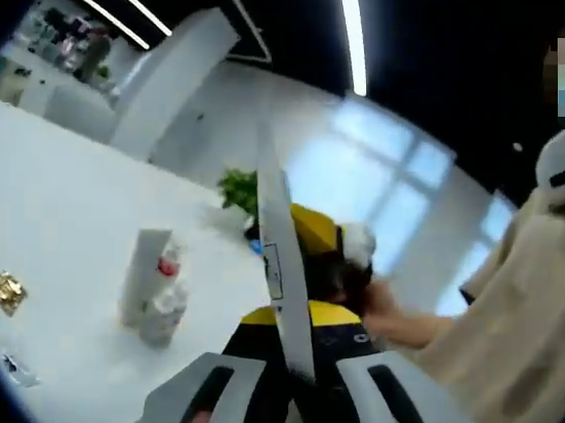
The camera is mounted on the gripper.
What depth would a depth sensor at the camera report for the point at <269, 107>? Answer in a sentence.
Measured from the camera, the point at <269, 107> is 266 centimetres away.

Range to the point at <327, 187>? Answer in a sentence.
Looking through the camera, the point at <327, 187> is about 233 centimetres away.

Who's farther from the camera here, the point at <366, 121> or the point at <283, 322>? Answer in a sentence.
Out of the point at <366, 121> and the point at <283, 322>, the one further from the camera is the point at <366, 121>.

Camera distance of the point at <164, 266>? Answer in a sentence.
From the lens, the point at <164, 266> is about 29 centimetres away.

Estimate how far from the lens the point at <283, 103> is. Answer in a sentence.
The image puts the point at <283, 103> at a depth of 261 centimetres.

Depth of the point at <351, 191> from the viewer? Answer in a sentence.
The distance between the lens and the point at <351, 191> is 226 centimetres.

Say how far the point at <283, 103> is from the point at <283, 322>. Answer in a sentence.
From the point at <283, 103> to the point at <283, 322> it is 293 centimetres.

